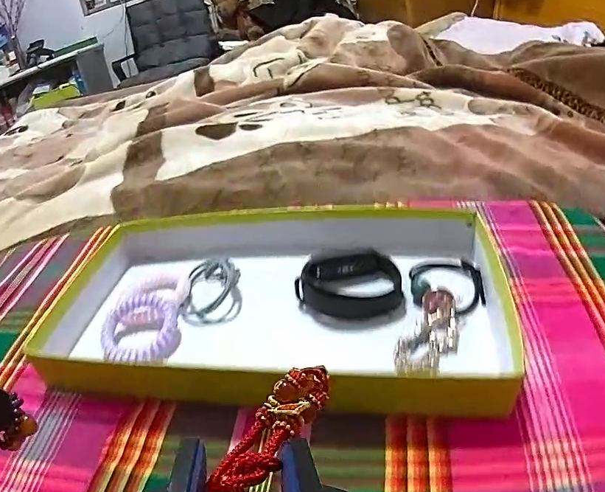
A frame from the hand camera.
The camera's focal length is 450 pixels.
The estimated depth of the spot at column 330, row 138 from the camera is 28.0 inches.
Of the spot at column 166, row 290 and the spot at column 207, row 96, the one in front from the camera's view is the spot at column 166, row 290.
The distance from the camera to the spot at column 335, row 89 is 38.9 inches.
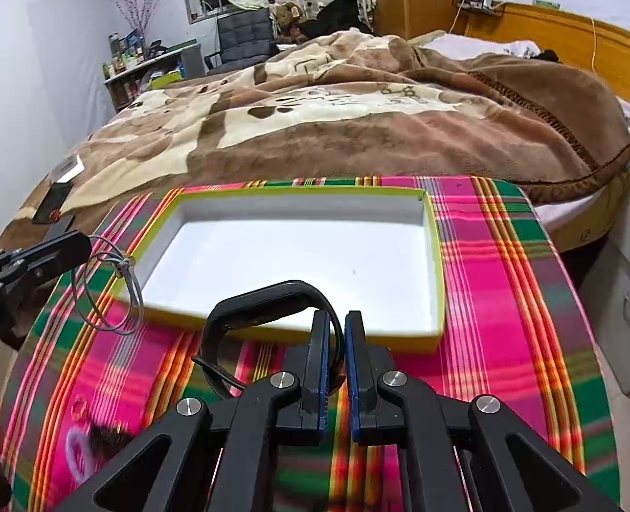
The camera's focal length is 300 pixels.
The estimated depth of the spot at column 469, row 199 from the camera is 11.9 inches.
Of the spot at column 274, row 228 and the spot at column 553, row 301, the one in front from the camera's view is the spot at column 553, row 301.
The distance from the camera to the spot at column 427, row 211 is 10.1 inches.
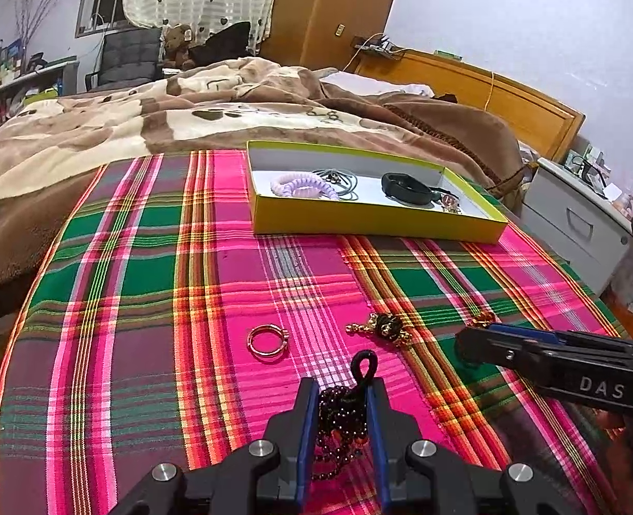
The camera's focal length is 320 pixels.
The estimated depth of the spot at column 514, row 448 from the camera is 5.2 inches.
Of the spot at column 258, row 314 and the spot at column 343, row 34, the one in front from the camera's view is the spot at column 258, row 314.
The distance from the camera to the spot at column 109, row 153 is 19.7 inches.
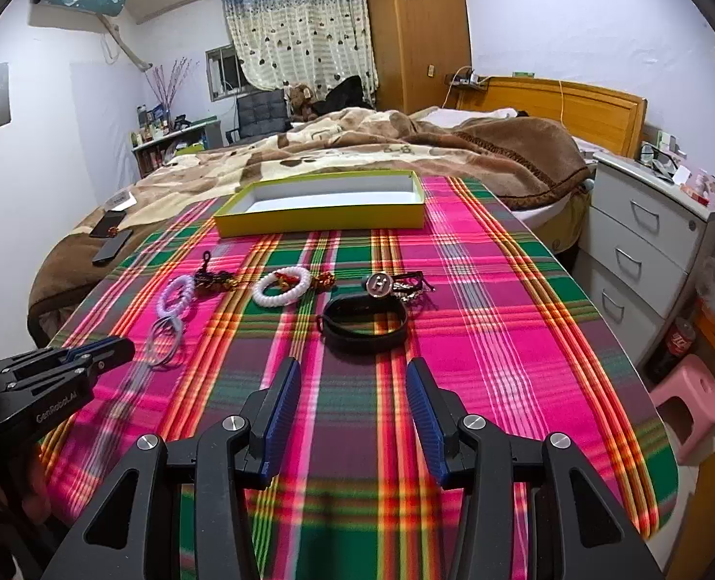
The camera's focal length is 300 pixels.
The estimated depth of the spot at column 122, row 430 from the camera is 5.8 inches.
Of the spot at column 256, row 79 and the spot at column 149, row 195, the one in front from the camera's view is the spot at column 149, row 195.
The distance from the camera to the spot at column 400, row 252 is 12.3 inches.
